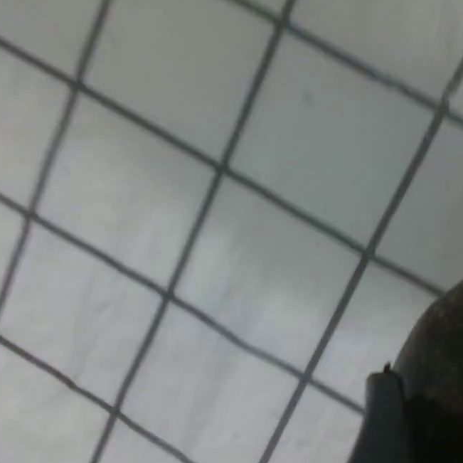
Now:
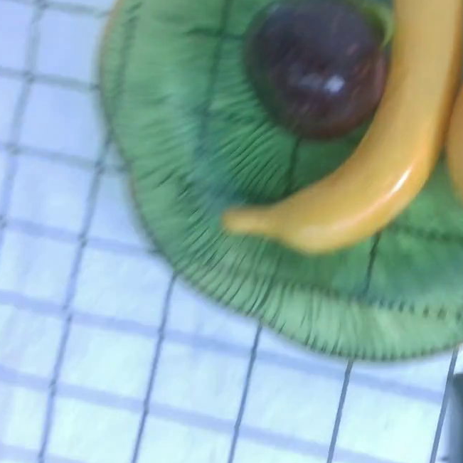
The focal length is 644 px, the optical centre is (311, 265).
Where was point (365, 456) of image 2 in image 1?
out of view
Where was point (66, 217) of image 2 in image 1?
out of view
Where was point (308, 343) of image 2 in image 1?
out of view
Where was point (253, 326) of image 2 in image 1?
out of view
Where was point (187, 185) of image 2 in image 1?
out of view
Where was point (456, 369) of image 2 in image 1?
out of view
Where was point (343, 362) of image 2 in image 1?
out of view
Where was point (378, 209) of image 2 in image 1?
out of view
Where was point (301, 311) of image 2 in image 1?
out of view
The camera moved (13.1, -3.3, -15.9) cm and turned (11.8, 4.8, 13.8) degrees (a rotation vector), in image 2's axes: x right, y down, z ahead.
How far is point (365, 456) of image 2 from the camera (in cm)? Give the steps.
Match in image 1: out of view, so can't triangulate
Depth by eye ≈ 32.6 cm
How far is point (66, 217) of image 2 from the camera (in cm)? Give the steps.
Match in image 1: out of view, so can't triangulate
Depth by eye ≈ 35.7 cm
